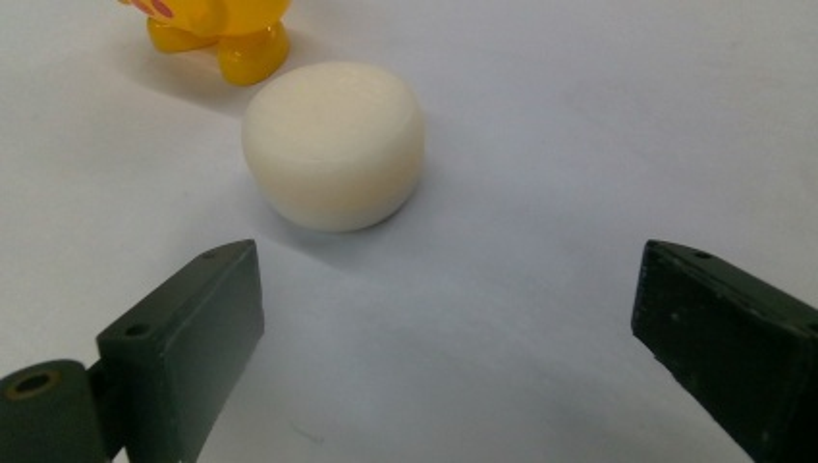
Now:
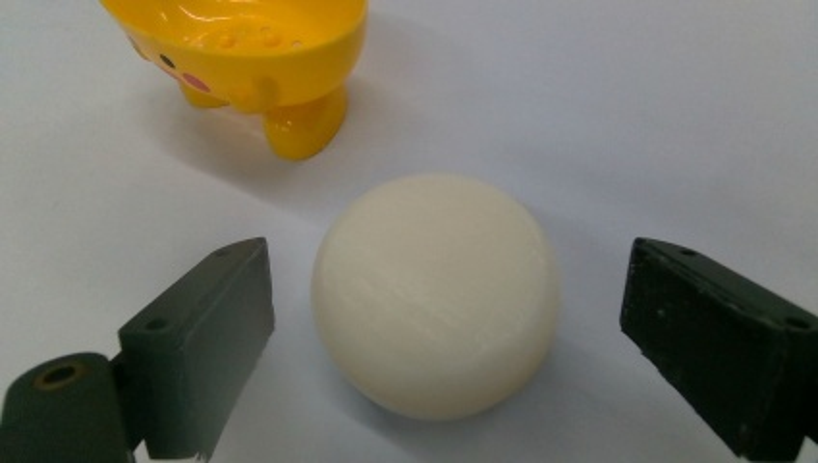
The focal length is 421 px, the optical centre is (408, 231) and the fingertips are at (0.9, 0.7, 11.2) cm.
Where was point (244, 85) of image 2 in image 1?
[200, 7]
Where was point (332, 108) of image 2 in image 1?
[275, 49]
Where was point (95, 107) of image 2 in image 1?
[73, 51]
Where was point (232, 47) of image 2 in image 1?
out of view
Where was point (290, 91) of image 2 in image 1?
[237, 15]
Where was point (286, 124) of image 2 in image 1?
[235, 55]
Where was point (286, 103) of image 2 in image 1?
[234, 31]
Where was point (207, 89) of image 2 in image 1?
[170, 13]
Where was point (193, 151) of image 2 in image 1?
[157, 80]
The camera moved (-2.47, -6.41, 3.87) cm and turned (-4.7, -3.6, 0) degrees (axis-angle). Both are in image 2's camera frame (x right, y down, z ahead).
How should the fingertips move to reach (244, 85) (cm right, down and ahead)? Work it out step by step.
Same point in image 1: (200, 7)
Lens distortion: small
Corrected for the turn = (200, 7) rotated by (4.7, 3.6, 0) degrees = (223, -32)
Parallax in y = -32 - 85 = -117 px
Pixels from centre = -32 - 231 = -263 px
Depth = (focal length · move down - pixels from centre · move ahead) / parallax = (421 · (-6.41) - (-263) · 3.87) / (-117) = (-2698.61 - (-1017.81)) / (-117) = -1680.8 / (-117) = 14.4 cm
Right of the camera = (x - centre x) · depth / focal length = (244 - 408) · 14.4 / 421 = -5.6 cm
Down from the camera = (y - centre y) · depth / focal length = (85 - 231) · 14.4 / 421 = -5.0 cm
Offset = (right, down, depth) - fingertips = (-5.6, -5.0, 14.4) - (0.9, 0.7, 11.2) = (-6.5, -5.7, 3.2) cm
Between the fingers? no
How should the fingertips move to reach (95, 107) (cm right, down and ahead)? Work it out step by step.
Same point in image 1: (73, 51)
Lens distortion: small
Corrected for the turn = (73, 51) rotated by (4.7, 3.6, 0) degrees = (103, 18)
Parallax in y = 18 - 107 = -89 px
Pixels from centre = 18 - 231 = -213 px
Depth = (focal length · move down - pixels from centre · move ahead) / parallax = (421 · (-6.41) - (-213) · 3.87) / (-89) = (-2698.61 - (-824.31)) / (-89) = -1874.3 / (-89) = 21.1 cm
Right of the camera ≈ -15.9 cm
Down from the camera ≈ -6.3 cm
Offset = (right, down, depth) - fingertips = (-15.9, -6.3, 21.1) - (0.9, 0.7, 11.2) = (-16.8, -7.0, 9.9) cm
Between the fingers? no
